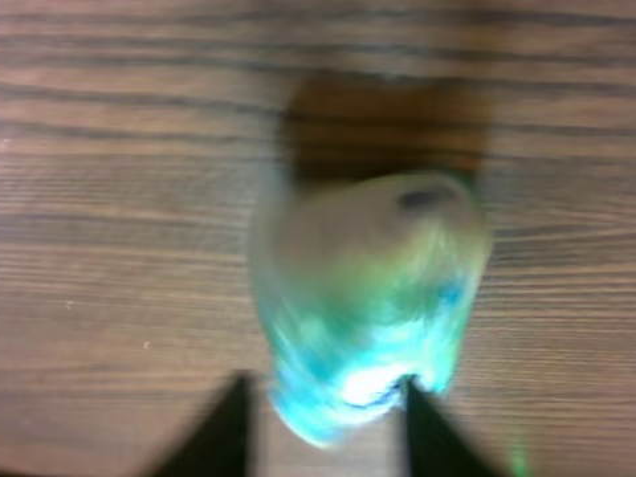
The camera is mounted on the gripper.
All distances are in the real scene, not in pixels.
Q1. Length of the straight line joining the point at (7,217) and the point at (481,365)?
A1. approx. 16.4 centimeters

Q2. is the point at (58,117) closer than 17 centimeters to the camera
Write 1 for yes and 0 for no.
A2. 1

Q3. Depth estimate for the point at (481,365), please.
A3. approx. 15.6 centimeters

